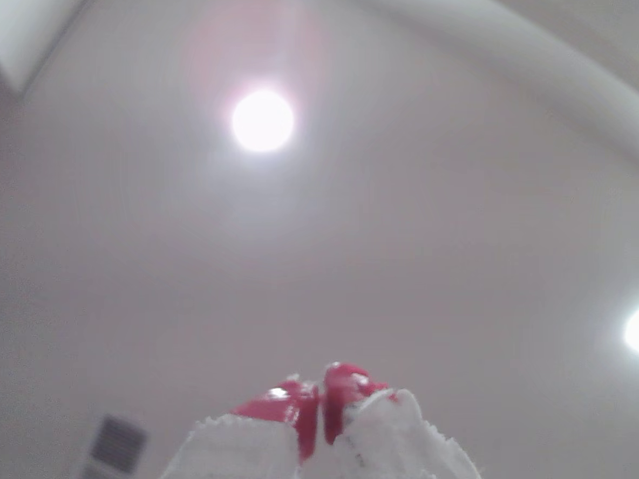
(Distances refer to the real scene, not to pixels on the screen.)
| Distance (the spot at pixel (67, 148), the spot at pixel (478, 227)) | 49.9 centimeters |
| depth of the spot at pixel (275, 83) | 77.0 centimeters |
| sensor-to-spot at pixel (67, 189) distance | 73.1 centimeters |
